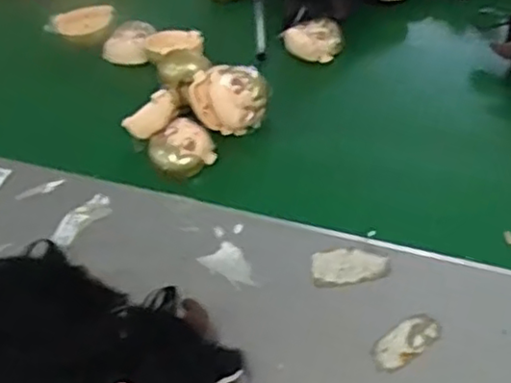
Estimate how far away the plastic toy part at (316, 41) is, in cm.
56.6
